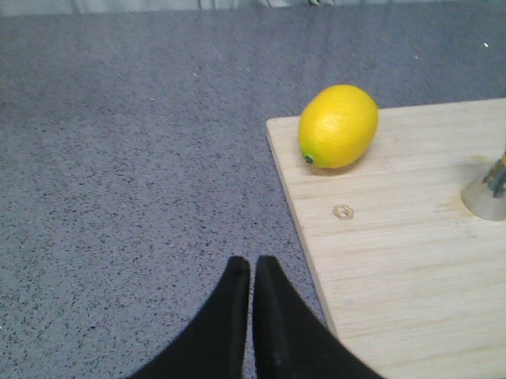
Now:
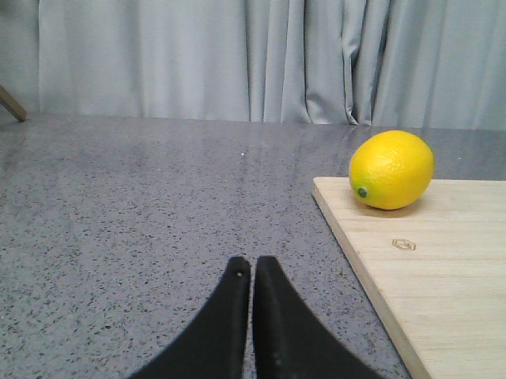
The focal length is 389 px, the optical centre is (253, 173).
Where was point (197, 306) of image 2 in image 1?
[165, 296]
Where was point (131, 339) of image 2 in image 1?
[114, 338]
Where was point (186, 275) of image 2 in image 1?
[153, 261]
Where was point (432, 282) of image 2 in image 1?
[360, 257]
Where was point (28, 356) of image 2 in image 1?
[33, 366]
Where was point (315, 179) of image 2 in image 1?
[268, 123]
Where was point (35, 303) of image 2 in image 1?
[26, 309]
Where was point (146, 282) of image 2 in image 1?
[118, 273]
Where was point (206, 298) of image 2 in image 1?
[173, 285]
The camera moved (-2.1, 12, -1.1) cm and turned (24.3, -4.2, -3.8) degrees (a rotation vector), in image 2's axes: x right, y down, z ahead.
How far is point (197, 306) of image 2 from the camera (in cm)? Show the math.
In image 1: (165, 296)
Lens distortion: small
Corrected for the turn = (165, 296) rotated by (-24.3, 4.2, 3.8) degrees = (159, 509)
Parallax in y = 509 - 306 = 203 px
Pixels from centre = 509 - 173 = 336 px
Depth = (focal length × move down - pixels from centre × move ahead) / parallax = (389 × 12 - 336 × (-1.1)) / 203 = (4668 - (-369.6)) / 203 = 5037.6 / 203 = 24.8 cm
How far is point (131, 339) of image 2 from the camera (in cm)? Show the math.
In image 1: (114, 338)
Lens distortion: small
Corrected for the turn = (114, 338) rotated by (-24.3, 4.2, 3.8) degrees = (84, 570)
Parallax in y = 570 - 339 = 231 px
Pixels from centre = 570 - 173 = 397 px
Depth = (focal length × move down - pixels from centre × move ahead) / parallax = (389 × 12 - 397 × (-1.1)) / 231 = (4668 - (-436.7)) / 231 = 5104.7 / 231 = 22.1 cm
